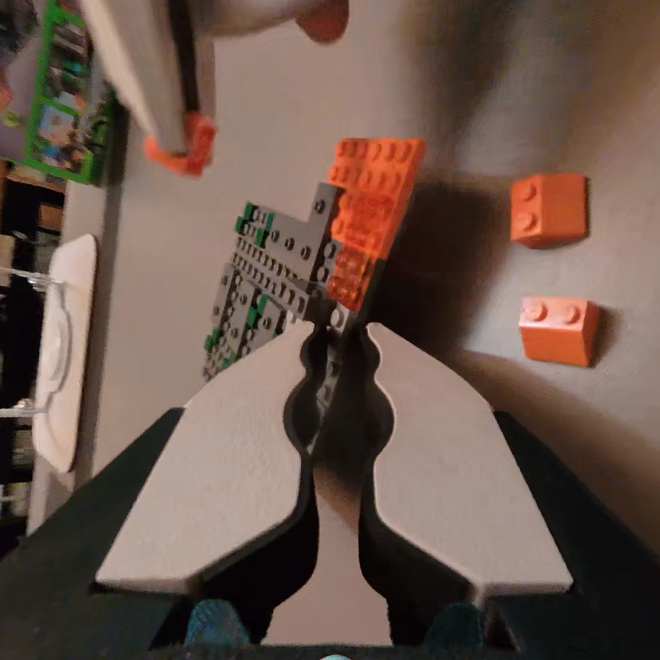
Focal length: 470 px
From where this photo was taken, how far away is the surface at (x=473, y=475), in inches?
3.1 inches
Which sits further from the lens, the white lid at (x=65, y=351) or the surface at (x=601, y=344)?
the white lid at (x=65, y=351)
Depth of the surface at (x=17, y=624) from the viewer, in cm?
5.6 centimeters
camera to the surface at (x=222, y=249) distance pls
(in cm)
26.8 centimeters
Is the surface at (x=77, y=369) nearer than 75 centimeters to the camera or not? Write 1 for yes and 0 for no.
1
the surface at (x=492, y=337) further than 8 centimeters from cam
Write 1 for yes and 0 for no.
1
